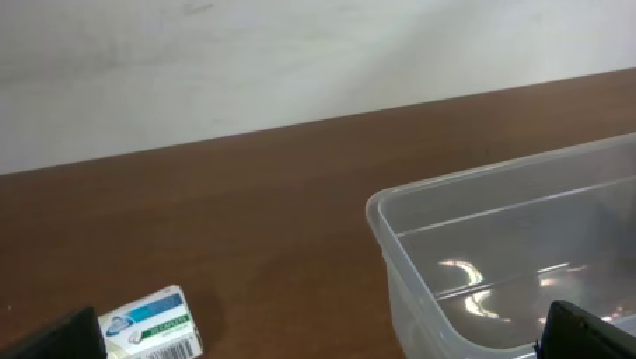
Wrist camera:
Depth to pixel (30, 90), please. 21.6 in.
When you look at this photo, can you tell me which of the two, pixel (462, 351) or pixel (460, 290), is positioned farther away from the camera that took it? Pixel (460, 290).
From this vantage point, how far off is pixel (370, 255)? 14.9 in.
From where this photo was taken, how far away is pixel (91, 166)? 23.1 in.
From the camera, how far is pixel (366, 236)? 15.8 in.
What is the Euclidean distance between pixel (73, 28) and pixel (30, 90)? 3.8 in.
